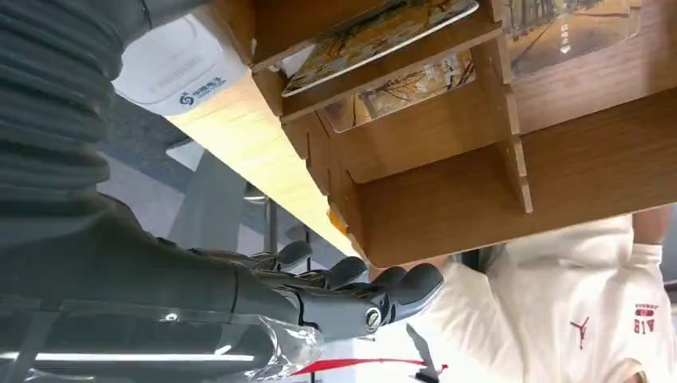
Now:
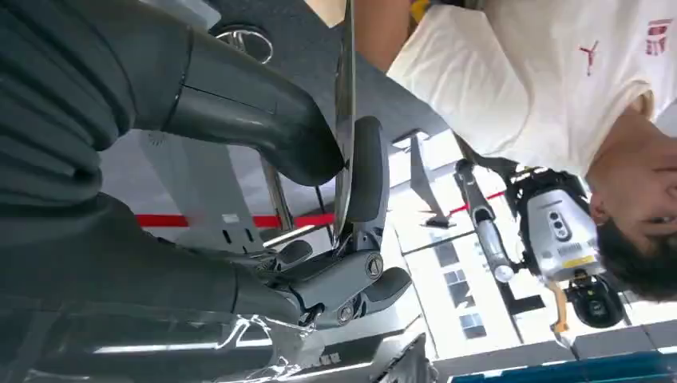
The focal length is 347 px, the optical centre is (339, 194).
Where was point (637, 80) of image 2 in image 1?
[629, 358]
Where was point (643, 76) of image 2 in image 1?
[634, 354]
